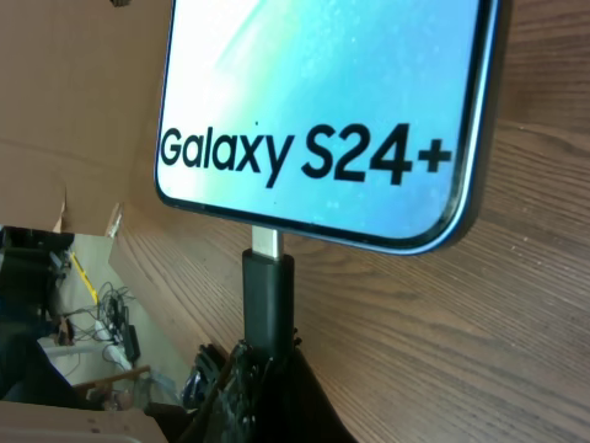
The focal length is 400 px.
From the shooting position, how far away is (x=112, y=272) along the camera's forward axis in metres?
2.651

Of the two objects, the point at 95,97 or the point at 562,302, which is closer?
the point at 562,302

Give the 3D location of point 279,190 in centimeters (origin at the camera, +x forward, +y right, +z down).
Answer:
(7.3, -0.3, -0.6)

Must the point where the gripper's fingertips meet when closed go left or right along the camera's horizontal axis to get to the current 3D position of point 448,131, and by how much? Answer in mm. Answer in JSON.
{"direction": "right", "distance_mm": 26}

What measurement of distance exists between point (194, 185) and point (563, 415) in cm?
31.7

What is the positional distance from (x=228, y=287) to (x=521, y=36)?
0.427 meters

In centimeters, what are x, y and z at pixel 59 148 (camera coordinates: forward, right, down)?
(71.3, -43.4, -13.5)

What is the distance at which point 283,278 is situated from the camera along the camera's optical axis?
0.267ft

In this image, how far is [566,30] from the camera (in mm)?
308

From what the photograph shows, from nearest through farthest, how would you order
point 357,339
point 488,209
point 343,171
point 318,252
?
point 343,171
point 488,209
point 357,339
point 318,252

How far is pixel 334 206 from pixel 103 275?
3025 mm

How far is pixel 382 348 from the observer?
38.0 cm

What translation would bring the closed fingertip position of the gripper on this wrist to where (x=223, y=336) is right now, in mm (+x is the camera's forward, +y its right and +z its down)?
(448, -95, 123)

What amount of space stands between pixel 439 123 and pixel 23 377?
199.7 centimetres

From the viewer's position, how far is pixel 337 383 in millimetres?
410

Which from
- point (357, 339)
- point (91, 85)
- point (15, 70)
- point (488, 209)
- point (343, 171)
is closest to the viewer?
point (343, 171)

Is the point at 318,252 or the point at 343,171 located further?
the point at 318,252

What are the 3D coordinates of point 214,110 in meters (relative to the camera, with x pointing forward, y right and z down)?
(0.084, -0.017, -0.024)

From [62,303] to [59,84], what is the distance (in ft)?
10.234

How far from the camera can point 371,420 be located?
1.240ft

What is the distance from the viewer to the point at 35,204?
0.720 meters

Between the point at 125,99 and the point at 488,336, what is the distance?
72.6 cm

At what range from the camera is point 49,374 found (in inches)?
64.51

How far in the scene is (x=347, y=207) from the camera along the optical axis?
65mm

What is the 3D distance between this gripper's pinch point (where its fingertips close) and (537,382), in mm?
280

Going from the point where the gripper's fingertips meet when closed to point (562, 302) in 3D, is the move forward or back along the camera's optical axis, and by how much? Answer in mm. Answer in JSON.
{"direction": "forward", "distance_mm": 194}

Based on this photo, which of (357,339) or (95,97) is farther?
(95,97)
